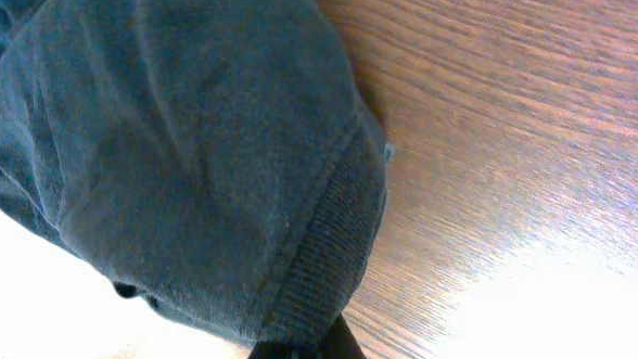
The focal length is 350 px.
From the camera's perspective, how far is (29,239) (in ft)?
1.14

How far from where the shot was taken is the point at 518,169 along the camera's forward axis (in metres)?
0.17

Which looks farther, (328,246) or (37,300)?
(37,300)

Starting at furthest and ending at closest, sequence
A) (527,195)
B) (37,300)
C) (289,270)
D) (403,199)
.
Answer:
(37,300)
(403,199)
(527,195)
(289,270)

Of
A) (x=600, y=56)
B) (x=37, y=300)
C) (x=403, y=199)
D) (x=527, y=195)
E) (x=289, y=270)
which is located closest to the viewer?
(x=289, y=270)

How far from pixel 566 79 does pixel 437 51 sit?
0.188ft

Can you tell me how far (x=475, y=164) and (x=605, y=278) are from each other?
8.0 cm

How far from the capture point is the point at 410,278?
0.679 ft

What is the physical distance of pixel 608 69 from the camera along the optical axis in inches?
6.05

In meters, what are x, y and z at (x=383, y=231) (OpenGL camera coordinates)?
(0.037, -0.030, -0.207)

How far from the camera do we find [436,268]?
20.0cm

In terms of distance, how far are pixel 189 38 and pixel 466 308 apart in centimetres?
20.6

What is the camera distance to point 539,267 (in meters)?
0.18

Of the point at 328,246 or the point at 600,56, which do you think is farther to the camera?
the point at 600,56

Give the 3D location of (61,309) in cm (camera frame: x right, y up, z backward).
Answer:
(-27.1, -13.7, -35.5)

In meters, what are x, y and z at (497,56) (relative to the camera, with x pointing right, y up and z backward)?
(0.083, 0.057, -0.167)

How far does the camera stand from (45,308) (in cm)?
36.7

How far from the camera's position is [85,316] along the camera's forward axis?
0.34m

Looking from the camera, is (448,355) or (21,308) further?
(21,308)

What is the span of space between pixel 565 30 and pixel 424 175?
8.7 centimetres

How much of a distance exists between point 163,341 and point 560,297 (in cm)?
30.0

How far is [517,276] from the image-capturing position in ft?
0.61
